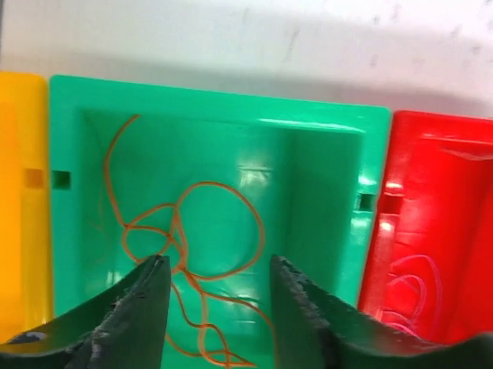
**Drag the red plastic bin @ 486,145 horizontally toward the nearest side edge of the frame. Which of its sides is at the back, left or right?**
left

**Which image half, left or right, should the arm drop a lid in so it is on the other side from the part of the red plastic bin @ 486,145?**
left

